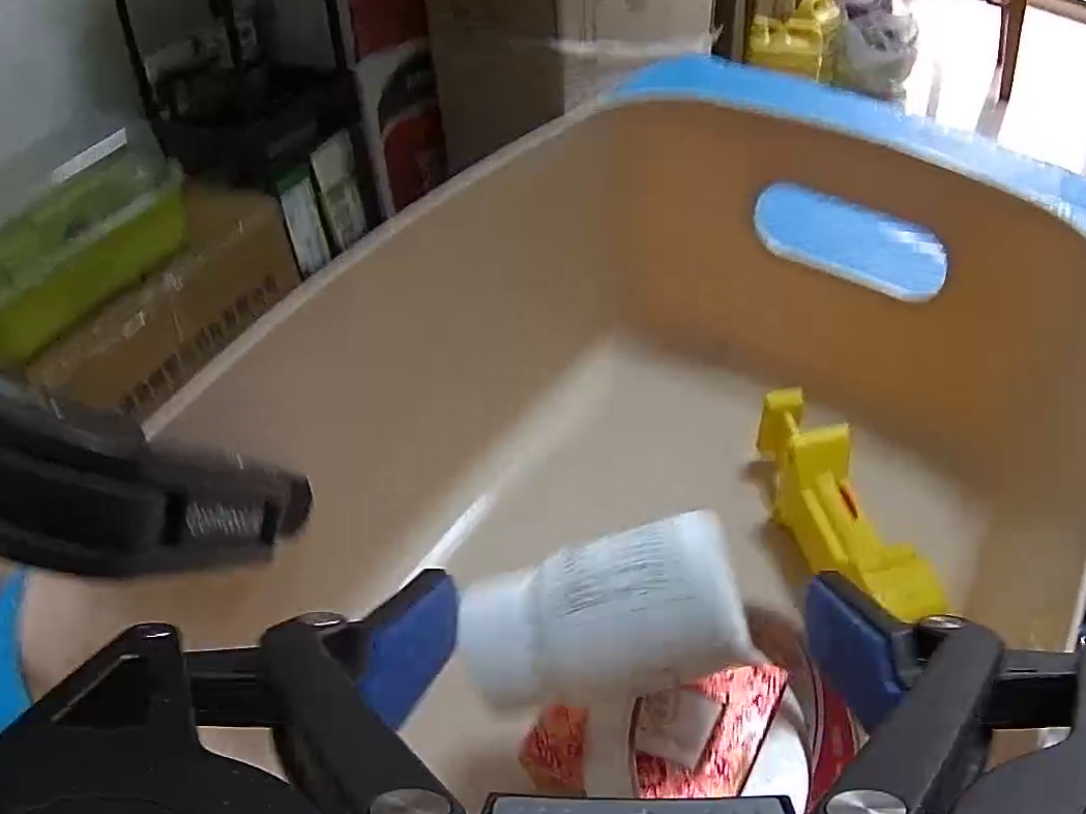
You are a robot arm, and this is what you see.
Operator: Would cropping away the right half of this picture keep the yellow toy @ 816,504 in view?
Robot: no
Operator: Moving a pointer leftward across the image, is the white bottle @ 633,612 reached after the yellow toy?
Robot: yes
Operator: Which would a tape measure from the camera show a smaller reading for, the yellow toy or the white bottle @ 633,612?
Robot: the white bottle
